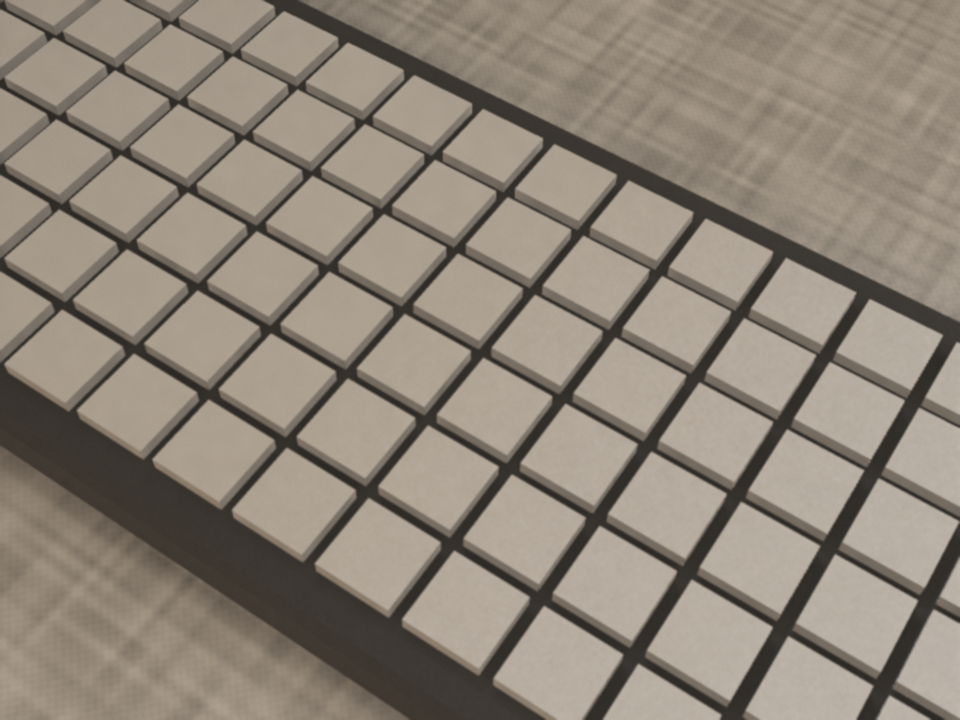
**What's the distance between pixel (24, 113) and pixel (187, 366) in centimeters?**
8.1 centimetres.

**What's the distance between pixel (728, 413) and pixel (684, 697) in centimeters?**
5.8 centimetres.

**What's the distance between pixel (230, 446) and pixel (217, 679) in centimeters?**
4.3 centimetres.

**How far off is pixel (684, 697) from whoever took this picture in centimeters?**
22.8 centimetres.

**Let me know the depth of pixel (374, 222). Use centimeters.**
29.0 centimetres.

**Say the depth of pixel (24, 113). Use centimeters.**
30.2 centimetres.

